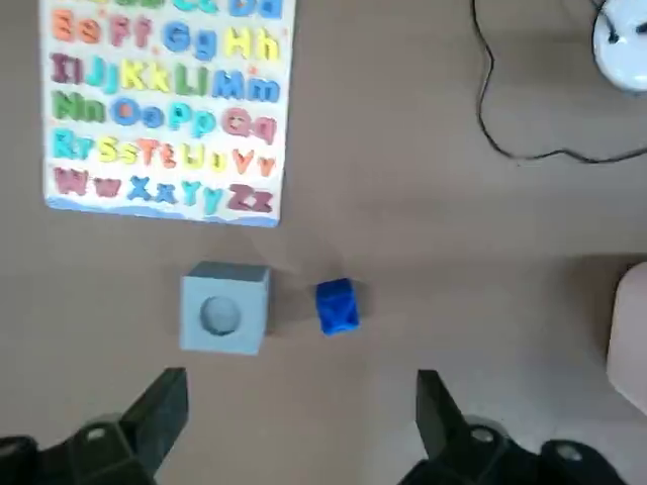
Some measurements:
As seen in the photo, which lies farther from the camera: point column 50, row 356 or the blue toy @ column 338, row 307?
Point column 50, row 356

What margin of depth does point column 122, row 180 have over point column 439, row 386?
37.7 centimeters

